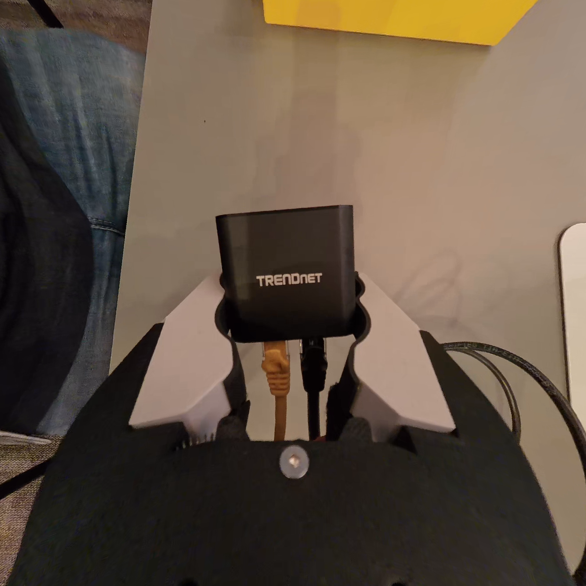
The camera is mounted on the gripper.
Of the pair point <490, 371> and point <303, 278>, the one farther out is point <490, 371>.
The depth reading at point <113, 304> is 26.6 centimetres.
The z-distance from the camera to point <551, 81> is 28.6 centimetres.
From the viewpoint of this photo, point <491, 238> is 26.3 centimetres away.
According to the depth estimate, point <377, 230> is 25.7 centimetres from the camera.
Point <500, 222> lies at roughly 26.6 centimetres from the camera.
